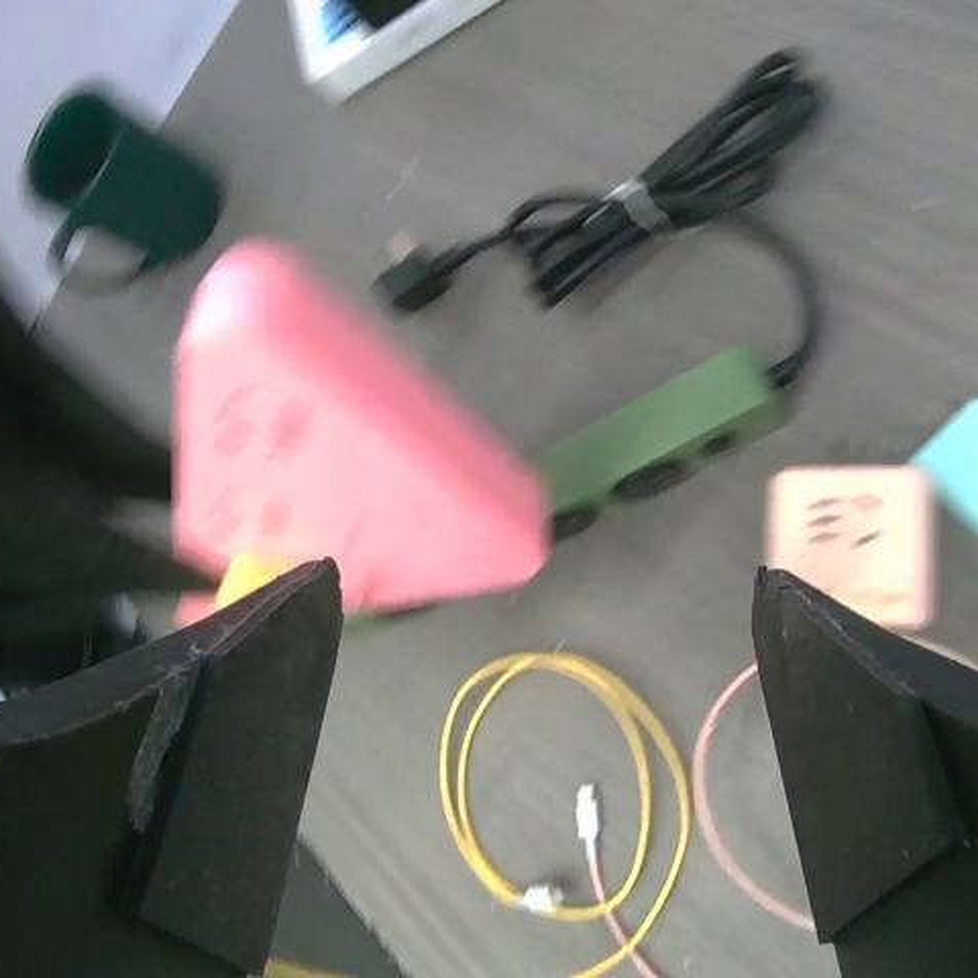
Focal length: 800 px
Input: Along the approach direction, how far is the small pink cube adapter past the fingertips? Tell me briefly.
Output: About 87 mm.
